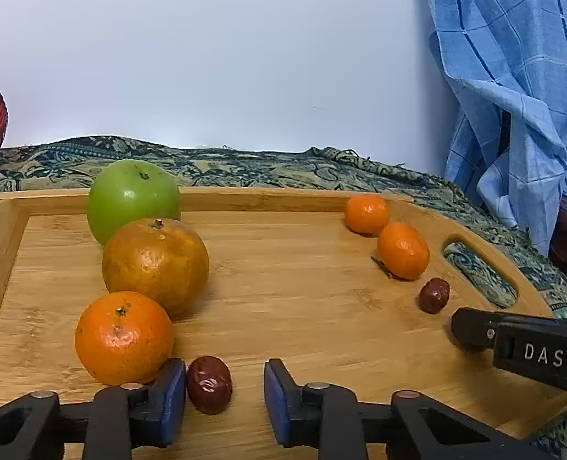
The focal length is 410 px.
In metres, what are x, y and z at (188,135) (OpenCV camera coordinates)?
(-0.146, -0.151, 0.626)

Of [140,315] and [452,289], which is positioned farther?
[452,289]

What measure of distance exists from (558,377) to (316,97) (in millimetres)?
610

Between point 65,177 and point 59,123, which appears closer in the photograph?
point 65,177

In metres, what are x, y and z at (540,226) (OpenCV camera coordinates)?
(0.425, -0.016, 0.577)

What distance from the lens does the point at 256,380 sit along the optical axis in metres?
0.180

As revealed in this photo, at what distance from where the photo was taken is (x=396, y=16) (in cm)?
64.5

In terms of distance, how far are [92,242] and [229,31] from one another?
1.486 ft

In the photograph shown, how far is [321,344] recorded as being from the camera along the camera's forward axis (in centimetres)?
21.0

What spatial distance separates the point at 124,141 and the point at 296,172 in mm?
216

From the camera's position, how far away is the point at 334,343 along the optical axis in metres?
0.214

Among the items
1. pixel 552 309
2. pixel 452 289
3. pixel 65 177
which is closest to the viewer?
pixel 452 289

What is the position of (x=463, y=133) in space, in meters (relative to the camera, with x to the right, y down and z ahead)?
(0.352, -0.191, 0.729)

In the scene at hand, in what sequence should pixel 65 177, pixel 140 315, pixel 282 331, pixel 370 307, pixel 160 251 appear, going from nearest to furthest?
pixel 140 315 < pixel 160 251 < pixel 282 331 < pixel 370 307 < pixel 65 177

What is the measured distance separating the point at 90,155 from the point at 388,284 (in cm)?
36.0

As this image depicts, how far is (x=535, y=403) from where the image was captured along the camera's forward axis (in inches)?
7.41

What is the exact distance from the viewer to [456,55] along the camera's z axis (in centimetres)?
63.4

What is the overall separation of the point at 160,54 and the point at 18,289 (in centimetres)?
46.6

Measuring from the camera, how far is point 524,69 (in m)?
0.584

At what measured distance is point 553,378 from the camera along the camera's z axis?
135 mm

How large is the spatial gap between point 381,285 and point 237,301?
10.3 centimetres

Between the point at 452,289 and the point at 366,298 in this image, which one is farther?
the point at 452,289

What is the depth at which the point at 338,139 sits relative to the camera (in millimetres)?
719
